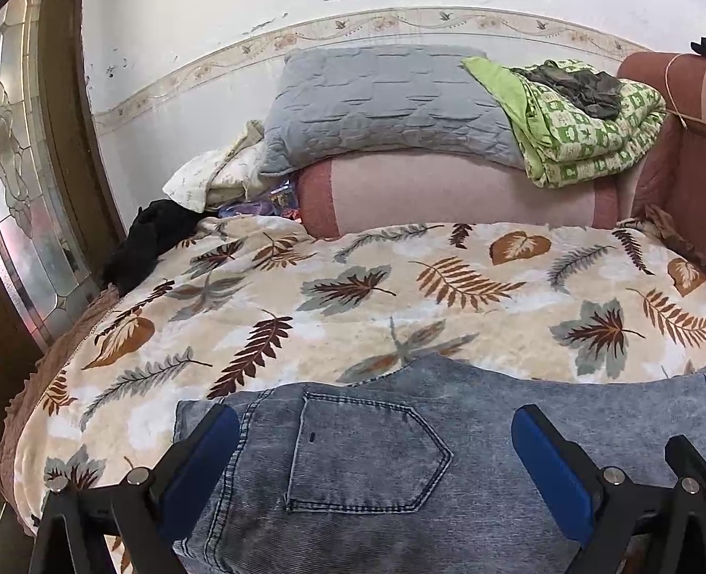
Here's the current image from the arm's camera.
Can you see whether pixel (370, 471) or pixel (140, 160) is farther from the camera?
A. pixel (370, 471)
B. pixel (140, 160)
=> B
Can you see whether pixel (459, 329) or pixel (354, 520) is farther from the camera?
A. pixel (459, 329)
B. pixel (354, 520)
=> A
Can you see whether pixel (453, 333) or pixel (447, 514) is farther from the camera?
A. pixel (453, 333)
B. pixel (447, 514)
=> A
